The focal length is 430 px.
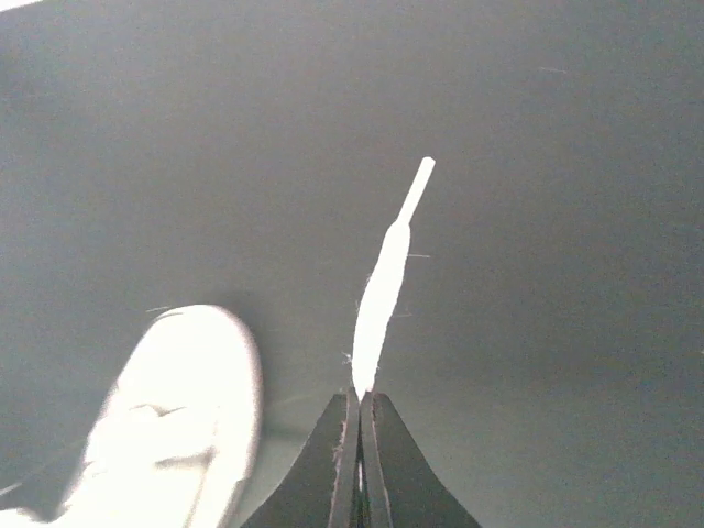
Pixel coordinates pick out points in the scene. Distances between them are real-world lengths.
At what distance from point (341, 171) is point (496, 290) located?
142mm

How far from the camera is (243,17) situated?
0.429m

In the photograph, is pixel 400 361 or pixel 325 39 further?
pixel 325 39

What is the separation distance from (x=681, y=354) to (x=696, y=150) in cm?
12.3

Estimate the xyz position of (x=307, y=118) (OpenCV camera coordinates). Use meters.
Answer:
(-0.033, -0.120, 0.350)

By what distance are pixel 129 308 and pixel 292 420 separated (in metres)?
0.165

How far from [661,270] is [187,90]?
0.408 meters

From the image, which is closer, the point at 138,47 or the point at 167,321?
the point at 167,321

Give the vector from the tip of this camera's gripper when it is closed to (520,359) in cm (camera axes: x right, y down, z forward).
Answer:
(9.2, 1.8, 13.9)

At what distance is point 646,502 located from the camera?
19.6cm

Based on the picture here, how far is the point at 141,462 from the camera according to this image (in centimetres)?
22.4

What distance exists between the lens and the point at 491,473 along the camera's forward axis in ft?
0.716

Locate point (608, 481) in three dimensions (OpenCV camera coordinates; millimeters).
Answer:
(125, 103, 203)

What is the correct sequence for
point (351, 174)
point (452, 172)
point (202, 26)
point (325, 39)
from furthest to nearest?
point (202, 26) → point (325, 39) → point (351, 174) → point (452, 172)

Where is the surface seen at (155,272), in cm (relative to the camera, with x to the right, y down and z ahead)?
(-15.1, 0.5, 33.7)

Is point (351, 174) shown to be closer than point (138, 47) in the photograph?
Yes

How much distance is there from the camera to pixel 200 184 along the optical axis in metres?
0.358

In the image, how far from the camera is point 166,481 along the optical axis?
226mm

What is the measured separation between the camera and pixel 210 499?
0.772ft

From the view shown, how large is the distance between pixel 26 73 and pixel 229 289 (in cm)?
45.3

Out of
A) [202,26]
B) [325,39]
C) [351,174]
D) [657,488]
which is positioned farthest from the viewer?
[202,26]

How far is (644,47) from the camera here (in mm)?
283

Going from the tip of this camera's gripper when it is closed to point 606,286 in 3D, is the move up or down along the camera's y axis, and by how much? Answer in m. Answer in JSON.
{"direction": "up", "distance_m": 0.022}

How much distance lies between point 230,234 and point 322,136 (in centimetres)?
10.5

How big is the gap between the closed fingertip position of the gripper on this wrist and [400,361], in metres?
0.162

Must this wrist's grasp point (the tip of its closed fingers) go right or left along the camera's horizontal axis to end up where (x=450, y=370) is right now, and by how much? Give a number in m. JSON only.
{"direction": "right", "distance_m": 0.055}

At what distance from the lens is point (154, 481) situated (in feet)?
0.736
